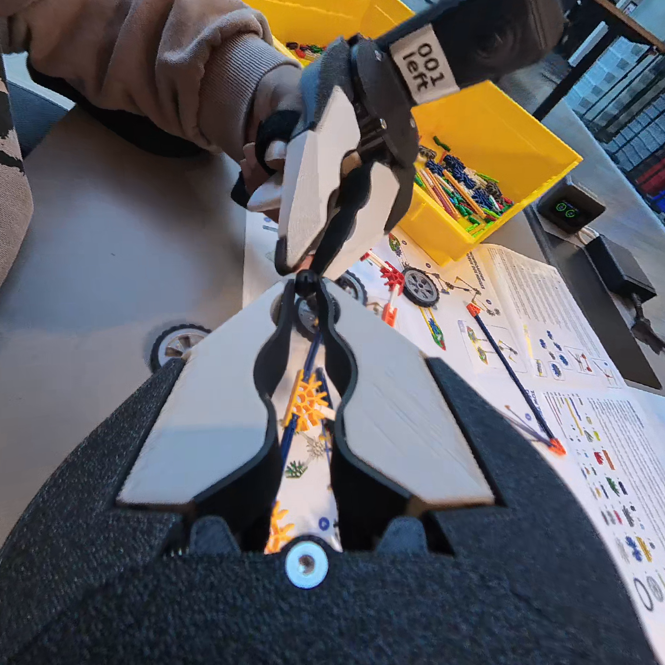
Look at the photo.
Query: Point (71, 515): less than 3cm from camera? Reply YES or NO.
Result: NO
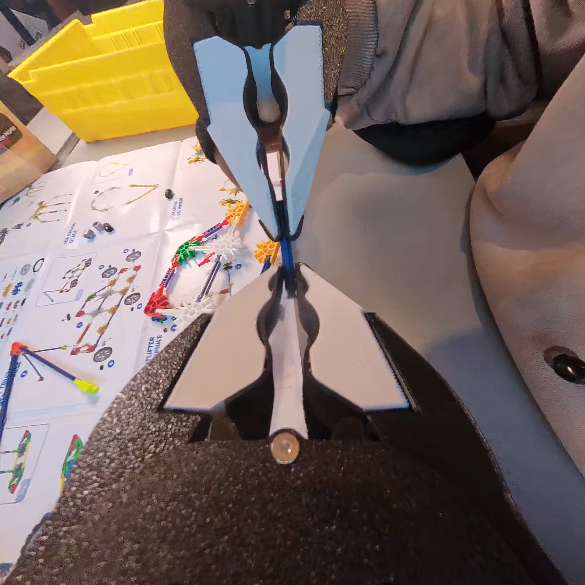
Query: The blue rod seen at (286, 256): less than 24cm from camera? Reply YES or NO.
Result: YES
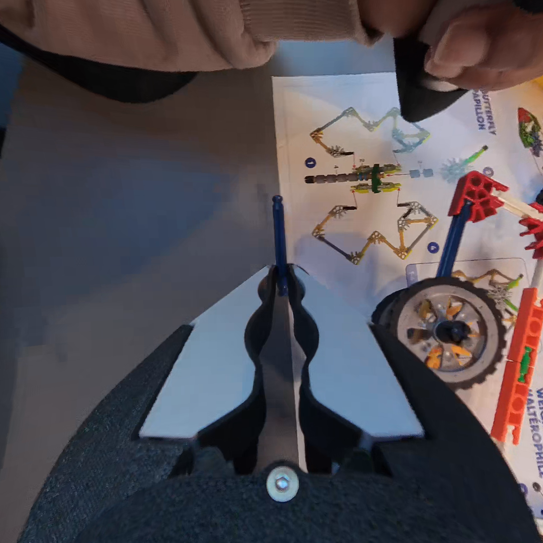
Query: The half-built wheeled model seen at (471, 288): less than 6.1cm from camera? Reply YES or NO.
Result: NO
